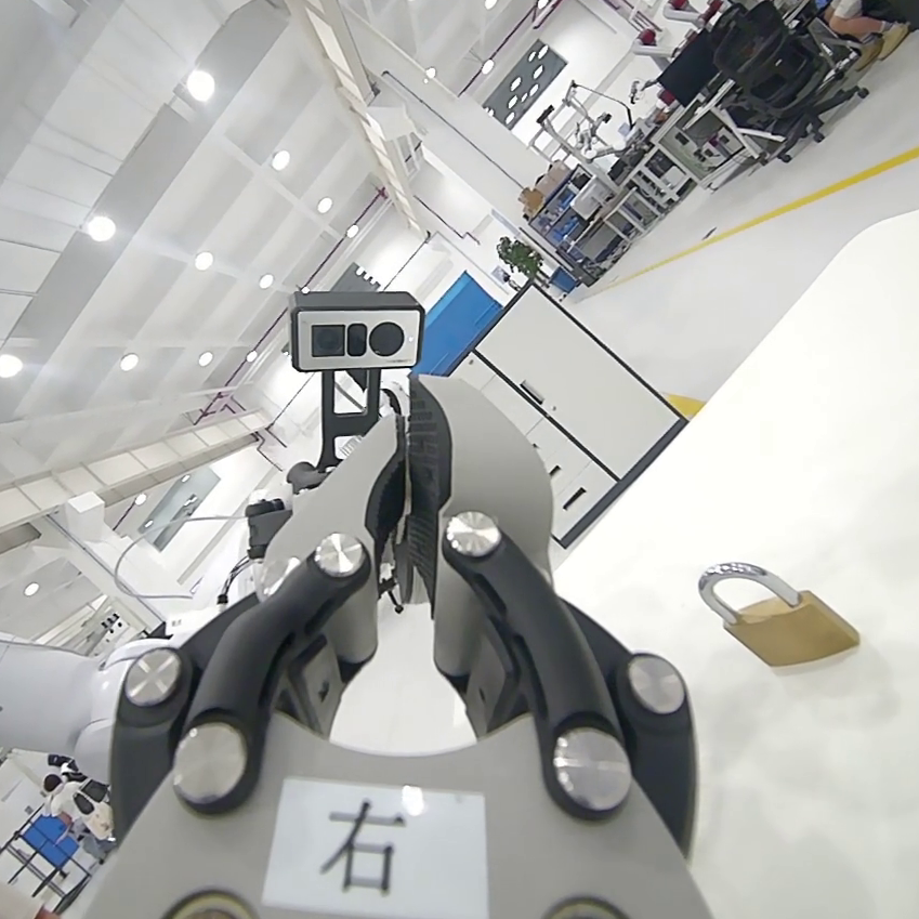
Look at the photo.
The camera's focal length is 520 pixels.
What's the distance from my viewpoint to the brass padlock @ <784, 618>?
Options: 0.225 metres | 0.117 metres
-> 0.225 metres
